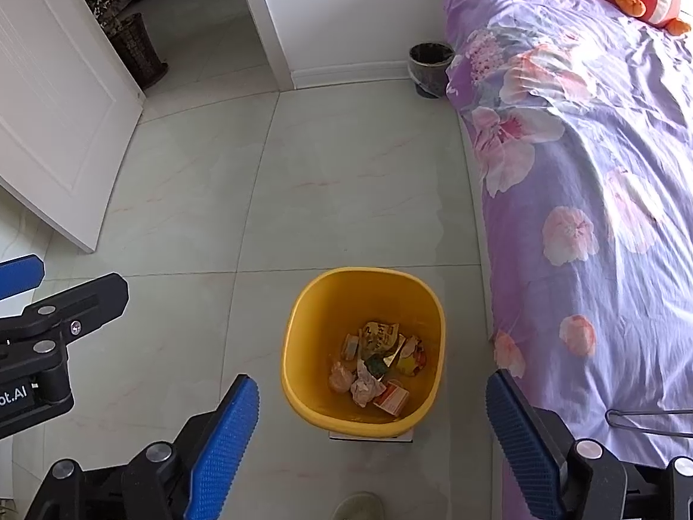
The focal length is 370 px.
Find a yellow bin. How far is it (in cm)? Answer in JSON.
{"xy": [341, 299], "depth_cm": 59.1}
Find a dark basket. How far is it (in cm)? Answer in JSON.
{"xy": [132, 43], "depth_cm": 125.0}
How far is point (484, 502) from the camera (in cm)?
69.0
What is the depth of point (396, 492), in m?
0.72
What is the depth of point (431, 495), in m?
0.71
